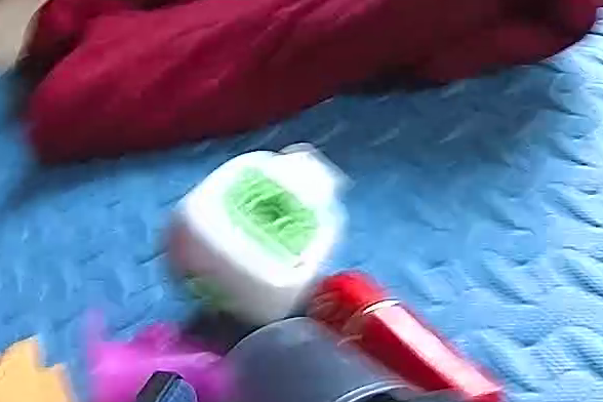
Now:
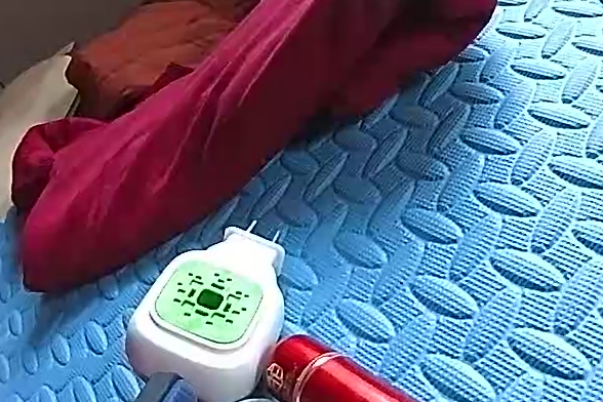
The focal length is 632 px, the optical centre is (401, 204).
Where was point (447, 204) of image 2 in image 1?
[514, 192]
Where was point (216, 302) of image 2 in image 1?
[273, 215]
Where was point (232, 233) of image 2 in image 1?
[299, 151]
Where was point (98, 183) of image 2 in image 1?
[139, 63]
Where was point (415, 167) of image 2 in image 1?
[485, 150]
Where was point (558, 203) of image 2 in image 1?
out of view
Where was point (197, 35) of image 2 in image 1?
out of view
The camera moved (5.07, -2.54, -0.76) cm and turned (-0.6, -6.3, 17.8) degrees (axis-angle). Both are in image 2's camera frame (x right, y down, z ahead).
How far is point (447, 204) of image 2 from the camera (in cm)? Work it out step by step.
In image 1: (514, 192)
Lens distortion: small
Without the rotation = (514, 192) rotated by (0.6, 6.3, -17.8) degrees = (576, 139)
Disparity in x = 576 − 447 = 129 px
Pixels from centre = 576 − 401 = 175 px
Depth = (focal length × move right − pixels from centre × move ahead) ÷ disparity = (632 × 5.07 − 175 × (-0.76)) ÷ 129 = (3204.24 − (-133)) ÷ 129 = 3337.24 ÷ 129 = 25.9 cm
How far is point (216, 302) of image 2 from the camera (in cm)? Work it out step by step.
In image 1: (273, 215)
Lens distortion: too large to triangulate
Depth ≈ 21.9 cm
